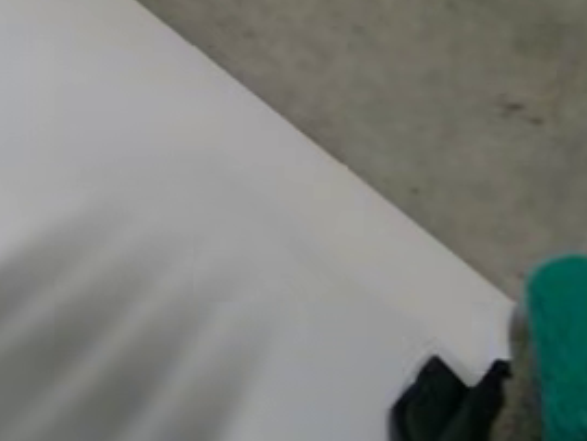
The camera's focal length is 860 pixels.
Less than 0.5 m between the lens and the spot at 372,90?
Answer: Nope.
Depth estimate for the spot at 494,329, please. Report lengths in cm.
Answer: 56.9 cm.
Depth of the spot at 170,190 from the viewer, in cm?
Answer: 40.7 cm.
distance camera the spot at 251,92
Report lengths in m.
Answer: 0.645 m.
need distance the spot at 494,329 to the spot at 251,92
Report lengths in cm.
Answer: 23.9 cm.
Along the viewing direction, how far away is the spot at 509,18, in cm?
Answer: 59.8 cm.
